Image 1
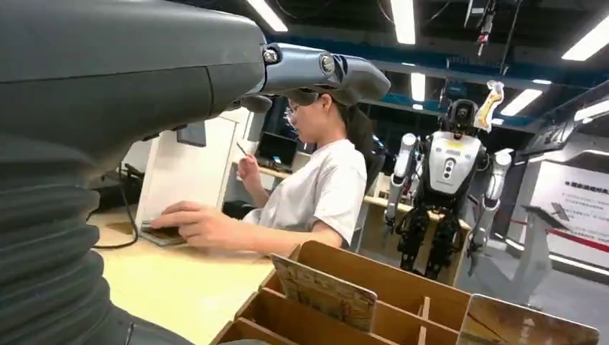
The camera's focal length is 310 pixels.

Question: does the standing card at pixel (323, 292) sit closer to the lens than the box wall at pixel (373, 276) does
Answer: Yep.

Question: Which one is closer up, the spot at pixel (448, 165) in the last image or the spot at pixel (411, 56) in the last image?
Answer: The spot at pixel (448, 165) in the last image.

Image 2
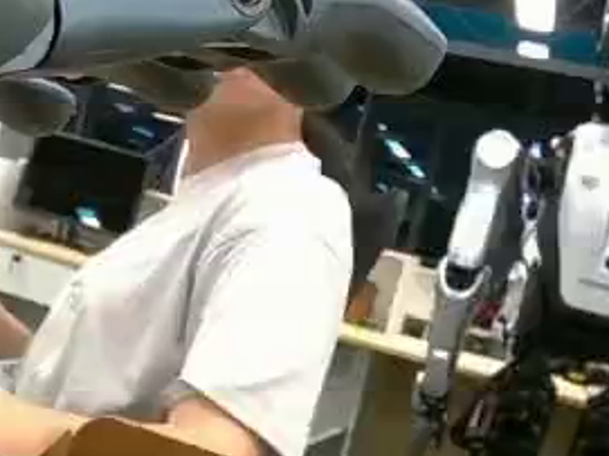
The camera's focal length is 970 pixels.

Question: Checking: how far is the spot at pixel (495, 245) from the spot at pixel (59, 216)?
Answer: Approximately 4.6ft.

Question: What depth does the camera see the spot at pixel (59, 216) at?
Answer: Approximately 9.3ft.

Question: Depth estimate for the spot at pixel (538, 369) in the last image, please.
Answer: Approximately 6.5ft.

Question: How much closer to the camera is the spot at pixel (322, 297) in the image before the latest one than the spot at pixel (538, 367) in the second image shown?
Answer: 5.9ft.

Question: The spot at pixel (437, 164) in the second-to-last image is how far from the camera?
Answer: Approximately 5.8ft.

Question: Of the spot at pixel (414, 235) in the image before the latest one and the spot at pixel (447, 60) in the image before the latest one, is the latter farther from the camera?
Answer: Yep.

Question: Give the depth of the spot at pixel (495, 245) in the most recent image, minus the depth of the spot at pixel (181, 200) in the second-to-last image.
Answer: 4.6ft.

